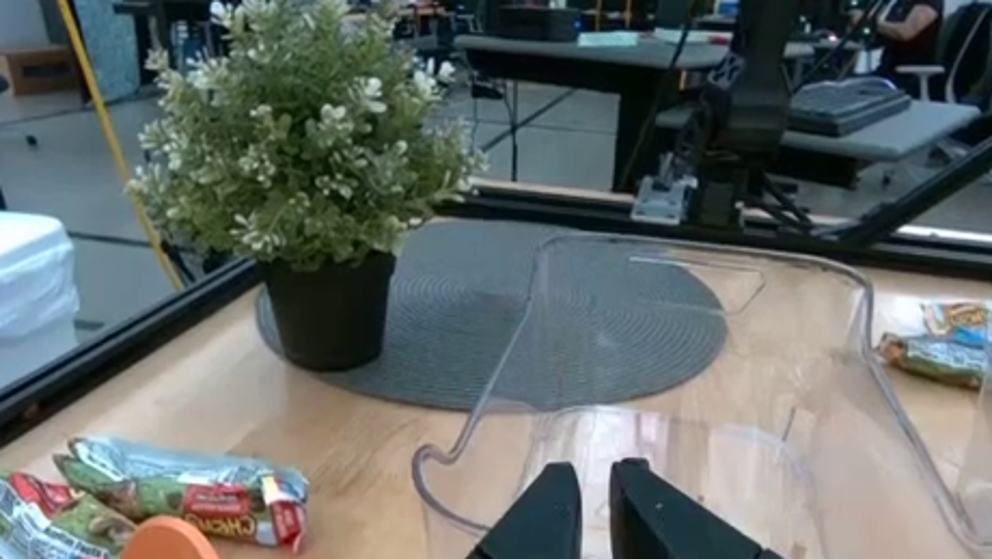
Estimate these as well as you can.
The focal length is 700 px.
Query: Trimming the image upward from its lower edge, which of the wrapper at pixel column 238, row 495 or the potted plant at pixel column 305, row 167 is the last to be trimmed off?
Result: the potted plant
Query: To tow the potted plant at pixel column 305, row 167 toward the nearer side edge of the picture, do you pull it left?
Result: yes
